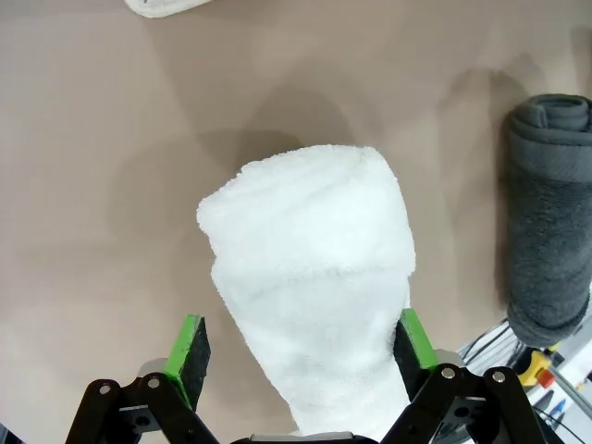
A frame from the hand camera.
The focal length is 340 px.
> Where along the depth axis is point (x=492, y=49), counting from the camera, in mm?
170 mm
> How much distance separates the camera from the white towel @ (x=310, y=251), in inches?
4.6 in
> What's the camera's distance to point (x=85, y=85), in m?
0.129 m
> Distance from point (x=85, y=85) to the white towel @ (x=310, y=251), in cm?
13.1 cm
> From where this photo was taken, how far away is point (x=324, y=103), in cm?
16.2 cm
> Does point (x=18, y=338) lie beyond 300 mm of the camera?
no
